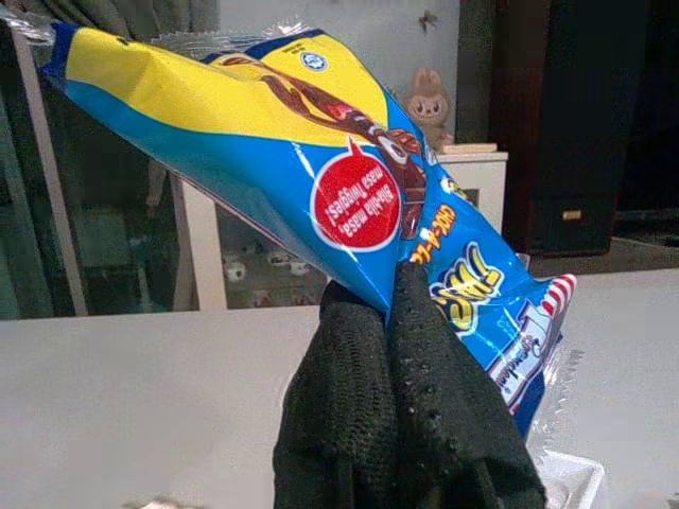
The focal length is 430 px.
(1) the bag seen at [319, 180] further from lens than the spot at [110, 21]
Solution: no
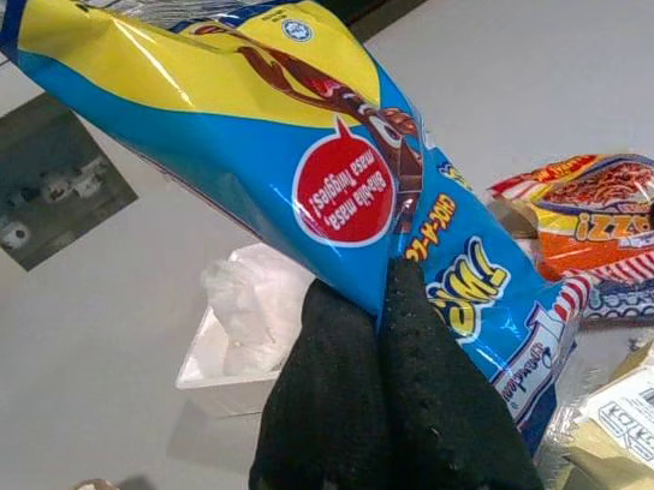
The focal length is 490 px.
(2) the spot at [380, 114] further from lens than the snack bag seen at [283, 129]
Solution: yes
